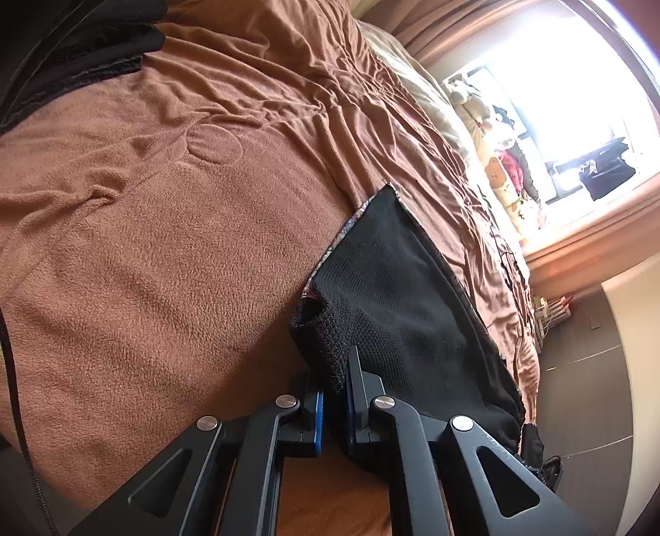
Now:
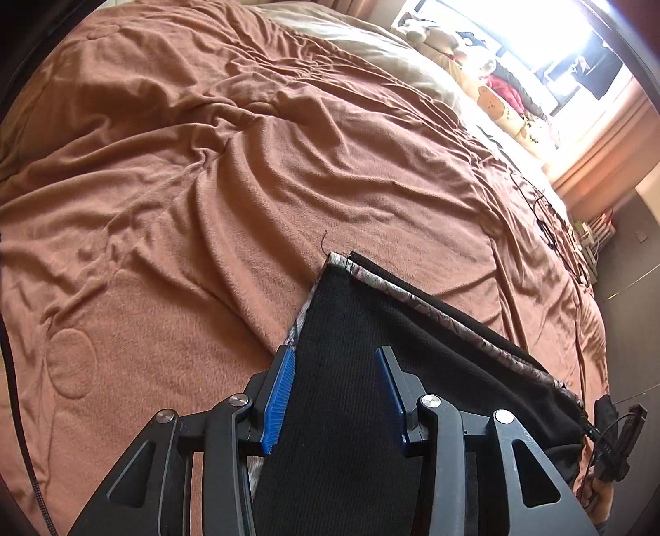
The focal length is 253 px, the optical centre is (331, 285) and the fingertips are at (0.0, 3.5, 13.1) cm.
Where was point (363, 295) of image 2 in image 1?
[398, 214]
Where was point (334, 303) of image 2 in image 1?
[383, 208]
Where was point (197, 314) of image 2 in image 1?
[317, 173]
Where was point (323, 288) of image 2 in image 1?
[381, 198]
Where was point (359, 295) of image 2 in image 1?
[397, 212]
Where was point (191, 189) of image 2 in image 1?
[314, 117]
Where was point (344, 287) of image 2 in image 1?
[391, 201]
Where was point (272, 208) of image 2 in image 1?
[359, 152]
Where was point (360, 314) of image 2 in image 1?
[395, 223]
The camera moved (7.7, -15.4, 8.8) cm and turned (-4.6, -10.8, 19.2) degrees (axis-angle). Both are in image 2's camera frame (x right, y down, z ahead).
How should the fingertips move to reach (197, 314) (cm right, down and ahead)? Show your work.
In image 1: (317, 173)
Lens distortion: too large to triangulate
Depth by eye ≈ 15.1 cm
Right of the camera ≈ -8.9 cm
Down from the camera ≈ 1.9 cm
From the fingertips = (right, down, depth) − fingertips = (-8.9, 1.9, 15.1) − (0.0, 3.5, 13.1) = (-8.9, -1.6, 2.0) cm
Would the fingertips close on that exact spot? no
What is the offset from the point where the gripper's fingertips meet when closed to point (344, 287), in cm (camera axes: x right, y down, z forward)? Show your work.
In image 1: (391, 201)
Lens distortion: small
With the camera's turn undone = (391, 201) rotated by (4.6, 10.8, -19.2) degrees = (408, 148)
Parallax in y = 148 − 287 = -139 px
Pixels from centre = 148 − 285 = -137 px
Depth = (focal length × move down − pixels from centre × move ahead) ÷ parallax = (253 × (-15.4) − (-137) × 8.8) ÷ (-139) = (-3896.2 − (-1205.6)) ÷ (-139) = -2690.6 ÷ (-139) = 19.4 cm
Right of the camera = (x − centre x) × depth ÷ focal length = (344 − 331) × 19.4 ÷ 253 = 1.0 cm
Down from the camera = (y − centre y) × depth ÷ focal length = (287 − 285) × 19.4 ÷ 253 = 0.2 cm
From the fingertips = (right, down, depth) − fingertips = (1.0, 0.2, 19.4) − (0.0, 3.5, 13.1) = (1.0, -3.3, 6.3) cm
Would the fingertips close on that exact spot? no
